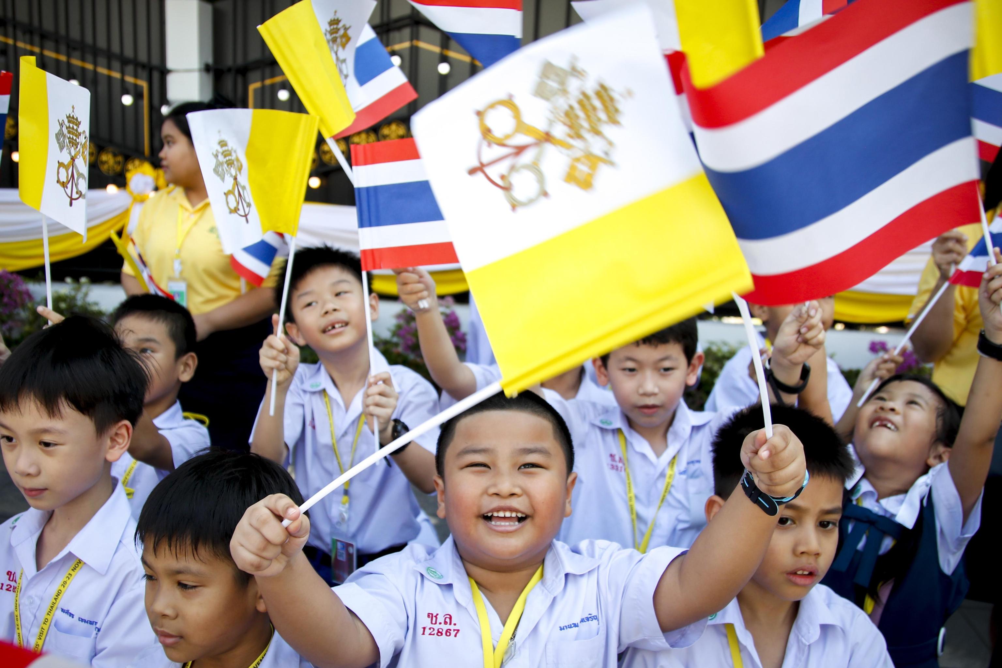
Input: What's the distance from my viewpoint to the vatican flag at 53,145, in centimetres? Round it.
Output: 155 centimetres
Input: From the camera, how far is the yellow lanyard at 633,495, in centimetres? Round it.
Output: 152 centimetres
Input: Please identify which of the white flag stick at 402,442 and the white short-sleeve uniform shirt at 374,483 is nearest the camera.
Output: the white flag stick
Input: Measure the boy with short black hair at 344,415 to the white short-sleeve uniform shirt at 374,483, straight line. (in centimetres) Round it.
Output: 13 centimetres
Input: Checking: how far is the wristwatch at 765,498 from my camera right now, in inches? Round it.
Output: 41 inches
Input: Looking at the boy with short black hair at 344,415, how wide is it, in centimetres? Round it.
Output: 31 centimetres
